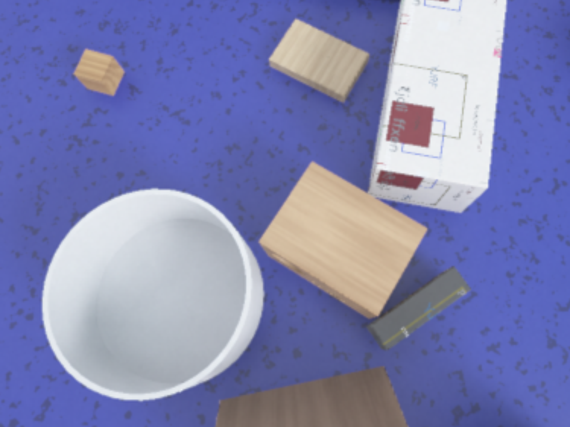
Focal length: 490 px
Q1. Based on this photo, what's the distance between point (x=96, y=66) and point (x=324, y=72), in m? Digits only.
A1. 0.140

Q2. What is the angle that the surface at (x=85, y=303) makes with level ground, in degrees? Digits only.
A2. 89

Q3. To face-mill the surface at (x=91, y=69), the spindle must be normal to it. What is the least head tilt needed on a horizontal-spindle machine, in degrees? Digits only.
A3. 89

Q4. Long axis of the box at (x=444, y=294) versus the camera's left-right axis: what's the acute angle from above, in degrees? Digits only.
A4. 33

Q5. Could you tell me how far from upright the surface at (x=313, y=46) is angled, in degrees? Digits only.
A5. 90

